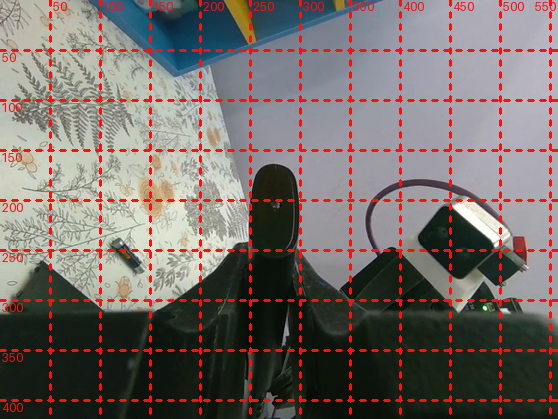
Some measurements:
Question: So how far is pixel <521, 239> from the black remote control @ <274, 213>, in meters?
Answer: About 0.199 metres apart.

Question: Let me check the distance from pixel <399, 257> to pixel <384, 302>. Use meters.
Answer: Best guess: 0.033 metres.

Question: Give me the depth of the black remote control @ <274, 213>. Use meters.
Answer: About 0.096 metres from the camera.

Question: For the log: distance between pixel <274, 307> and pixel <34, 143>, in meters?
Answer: That's roughly 0.249 metres.

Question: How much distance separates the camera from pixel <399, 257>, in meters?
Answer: Around 0.228 metres.

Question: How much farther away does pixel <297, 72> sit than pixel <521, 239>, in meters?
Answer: Pixel <297, 72> sits 0.544 metres further back.

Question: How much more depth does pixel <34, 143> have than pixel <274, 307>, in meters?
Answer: The gap is 0.154 metres.

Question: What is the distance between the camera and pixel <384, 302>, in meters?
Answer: It's about 0.213 metres away.

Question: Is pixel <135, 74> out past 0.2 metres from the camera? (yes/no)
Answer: yes

